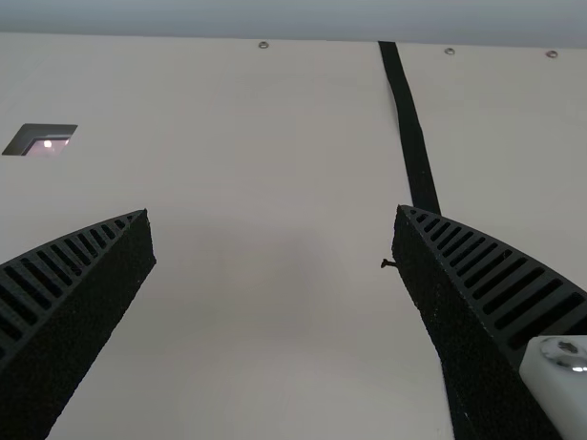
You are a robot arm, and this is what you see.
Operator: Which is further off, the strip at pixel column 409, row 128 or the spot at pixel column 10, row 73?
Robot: spot at pixel column 10, row 73
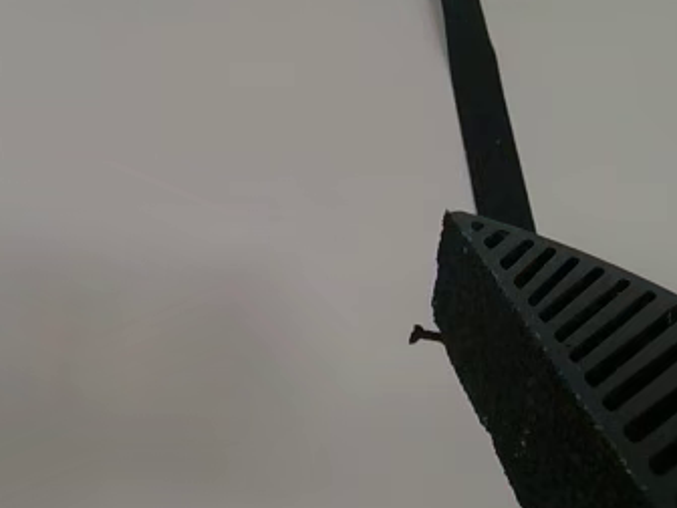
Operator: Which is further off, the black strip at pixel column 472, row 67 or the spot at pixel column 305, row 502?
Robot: black strip at pixel column 472, row 67
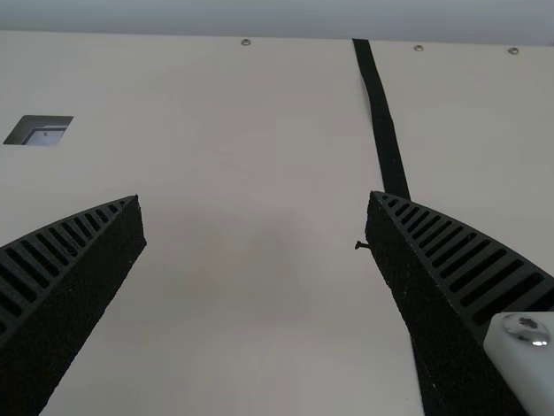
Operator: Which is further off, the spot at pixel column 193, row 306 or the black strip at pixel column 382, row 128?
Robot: black strip at pixel column 382, row 128
